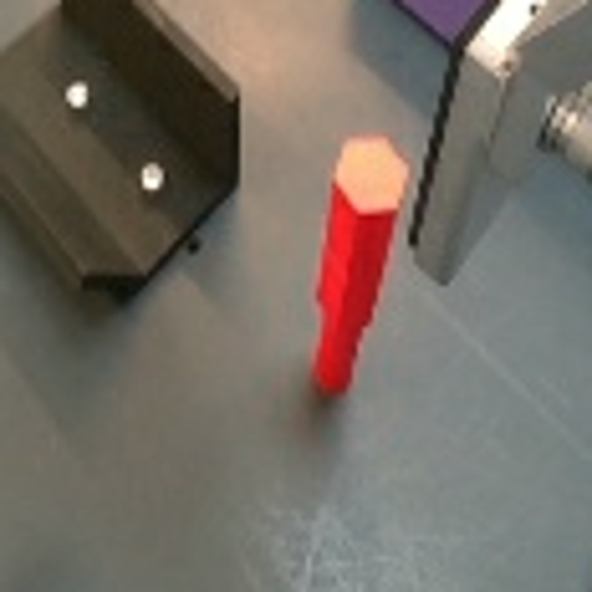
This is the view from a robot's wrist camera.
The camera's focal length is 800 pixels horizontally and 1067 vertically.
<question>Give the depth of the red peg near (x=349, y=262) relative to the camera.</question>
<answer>253 millimetres</answer>
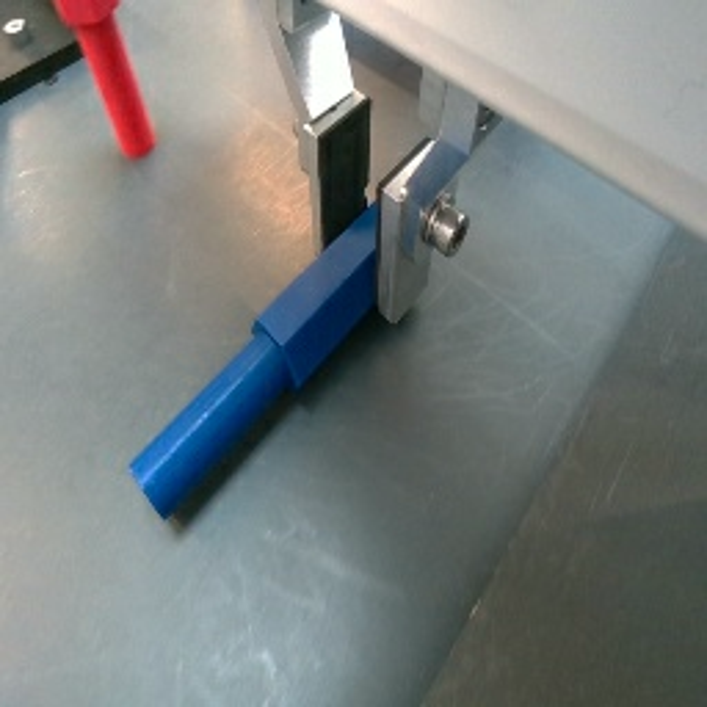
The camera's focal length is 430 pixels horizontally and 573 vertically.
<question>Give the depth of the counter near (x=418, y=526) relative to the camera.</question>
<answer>120 millimetres</answer>
